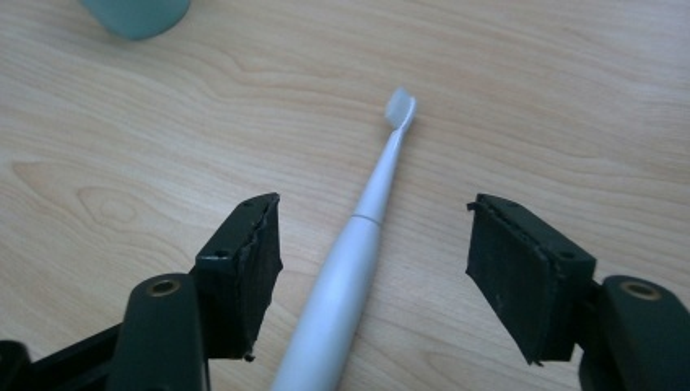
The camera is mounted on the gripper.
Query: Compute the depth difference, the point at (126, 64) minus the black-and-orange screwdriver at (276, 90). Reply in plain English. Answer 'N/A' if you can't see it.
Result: N/A
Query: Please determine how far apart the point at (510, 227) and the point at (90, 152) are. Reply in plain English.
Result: Roughly 9.7 inches.
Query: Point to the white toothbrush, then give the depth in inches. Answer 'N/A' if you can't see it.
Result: (358, 245), 6.3 inches
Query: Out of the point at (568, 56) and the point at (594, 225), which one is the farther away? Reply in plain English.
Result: The point at (568, 56).
